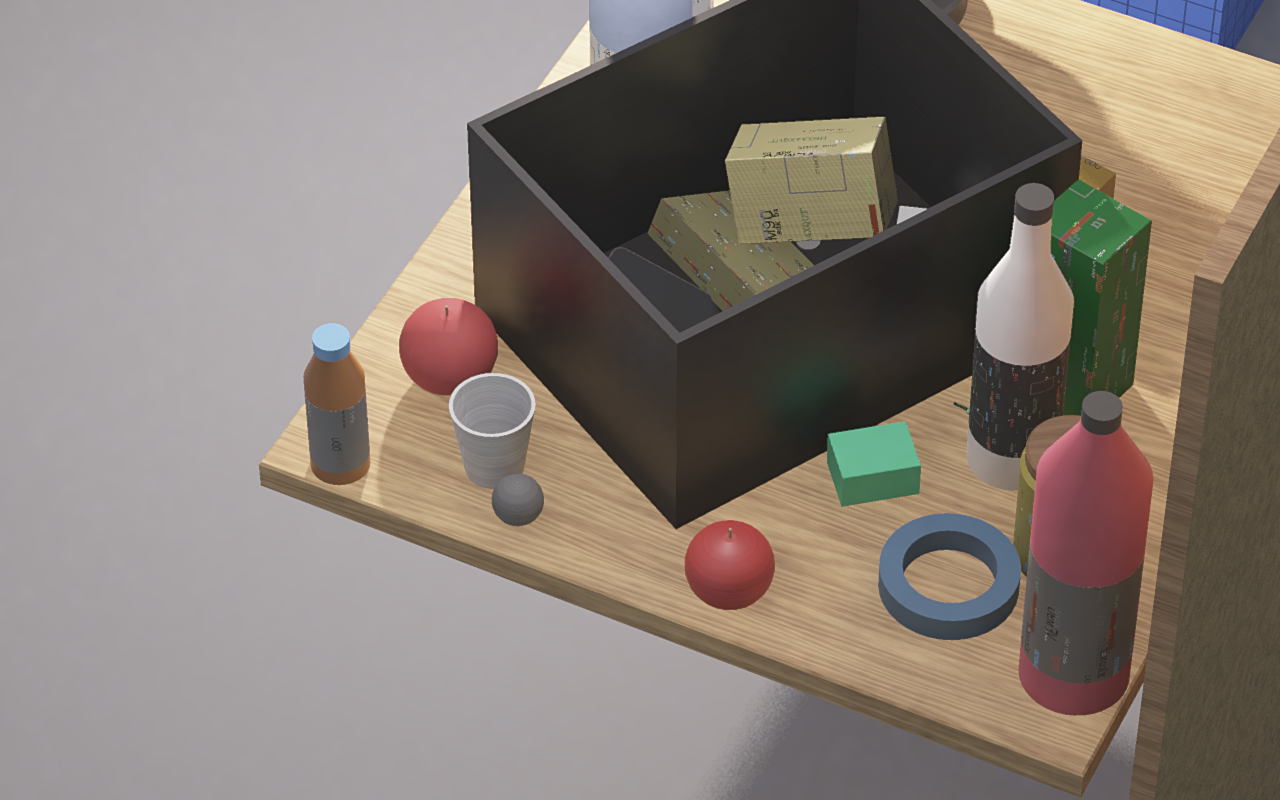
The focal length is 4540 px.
Quick one: pixel 21,483 or the box seen at 811,180, which is farther out from the camera? Tell me briefly.
Pixel 21,483, by depth.
How far from the camera would you say the bottle seen at 336,408 is? In m, please. A rough figure will do. Tell me briefly.
3.7 m from the camera.
Estimate the distance between the camera and the ball seen at 517,500. In m, please. A rough figure will do. Answer in a sentence.
It's roughly 3.7 m from the lens.
Estimate the camera's range to pixel 946,132. In m, please. A rough figure will do. Answer in a sentence.
It's about 3.9 m away.
Please tell me whether pixel 313,80 or pixel 890,536 is farther from the camera. Answer in a sentence.
Pixel 313,80 is deeper.
How far does pixel 878,428 lie from the point of view of this shot? In m, please. A rough figure will do. Tell me briefly.
Roughly 3.7 m.
